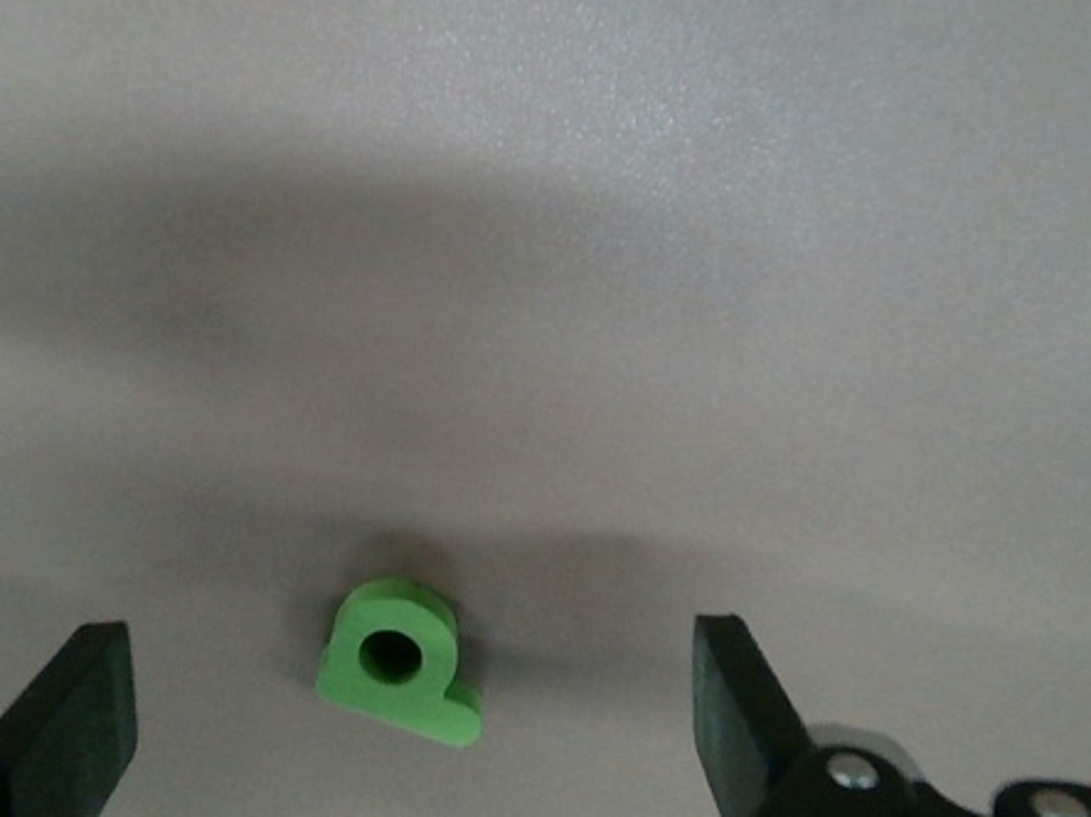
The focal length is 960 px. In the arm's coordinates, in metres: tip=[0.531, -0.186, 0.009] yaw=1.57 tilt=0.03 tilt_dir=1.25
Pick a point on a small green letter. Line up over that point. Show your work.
Small green letter: at (397, 663)
Spot straight below the gripper: (415, 616)
Gap right in the picture: about -0.004 m
Gap up in the picture: about -0.012 m
Picture right, in the arm's axes = (cos(yaw), sin(yaw)) = (cos(1.57), sin(1.57)) = (0.001, 1.000)
Picture up, in the arm's axes = (-sin(yaw), cos(yaw)) = (-1.000, 0.001)
Move = gap right * picture right + gap up * picture up = -0.004 * (0.001, 1.000) + (-0.012) * (-1.000, 0.001) = (0.012, -0.004) m
Goal = tip + move = (0.531, -0.186) + (0.012, -0.004) = (0.543, -0.190) m
Length of the move = sqrt(0.012^2 + (-0.004)^2) = 0.013 m
Lined up before the move (within 0.02 m)? 0.013 < 0.02, so yes
